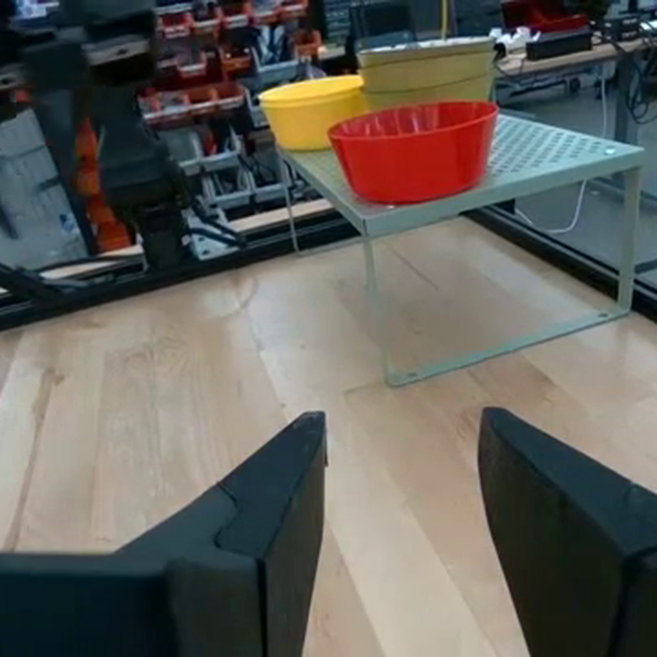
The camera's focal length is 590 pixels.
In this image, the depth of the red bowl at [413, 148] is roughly 37.0 centimeters.
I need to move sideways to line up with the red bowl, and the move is 3.5 centimeters to the right.
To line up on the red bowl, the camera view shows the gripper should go up.
